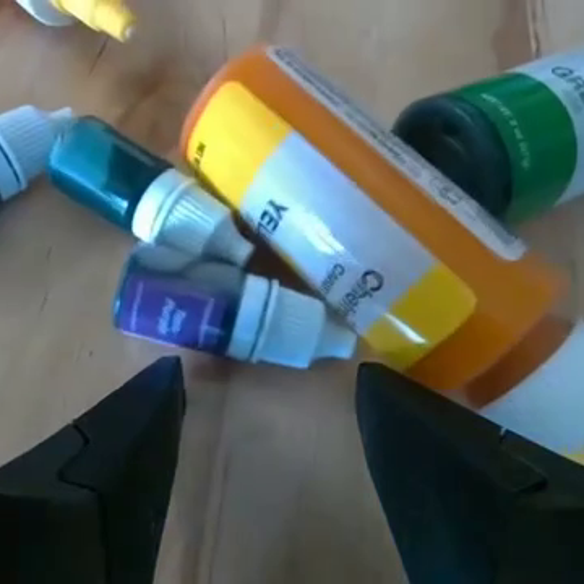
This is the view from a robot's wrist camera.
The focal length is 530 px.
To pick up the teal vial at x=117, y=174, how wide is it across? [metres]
Best guess: 0.017 metres.
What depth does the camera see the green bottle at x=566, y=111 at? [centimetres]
Close to 11.0 centimetres.
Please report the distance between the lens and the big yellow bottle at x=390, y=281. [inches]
I'd estimate 3.7 inches.
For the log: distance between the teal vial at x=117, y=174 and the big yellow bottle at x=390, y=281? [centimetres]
approx 6.0 centimetres
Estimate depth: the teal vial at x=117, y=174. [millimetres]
Roughly 112 millimetres from the viewpoint.
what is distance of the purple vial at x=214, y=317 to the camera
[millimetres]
Its depth is about 100 millimetres.
